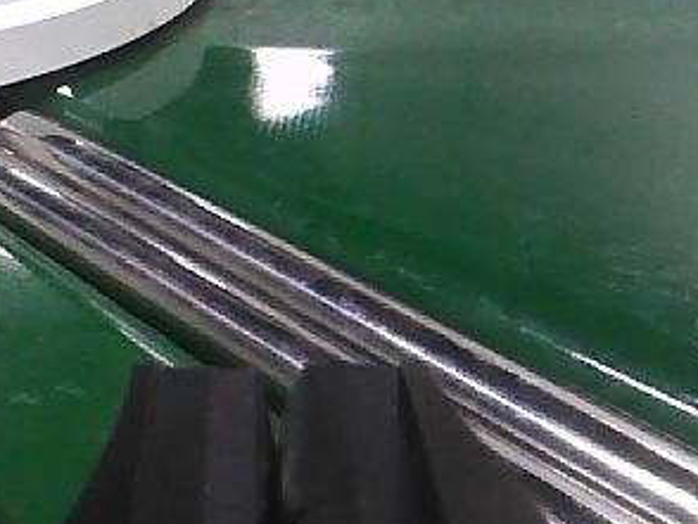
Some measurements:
Input: From this vantage point, how far off is the point at (269,344) (centimeters)?
Output: ~42.9 centimeters
Input: From this vantage point, how far off is the point at (333,15) (centimeters)?
Output: ~75.9 centimeters
Input: From this vantage point, how far off is the point at (478,197) (centimeters)?
Output: ~53.5 centimeters
Input: From this vantage point, how far off is the point at (314,356) (centimeters)?
Output: ~42.3 centimeters
Input: From this vantage point, how far off is the point at (141,318) (centimeters)?
Output: ~45.4 centimeters
Input: From this vantage point, how far off is the point at (96,399) (centimeters)?
Output: ~39.0 centimeters
Input: Distance of the point at (314,356) relative to the point at (333,15) (centimeters)?
Output: ~38.9 centimeters
Input: how far between the point at (269,344) and the point at (478,197)
Measure in centimeters.
Output: ~14.9 centimeters
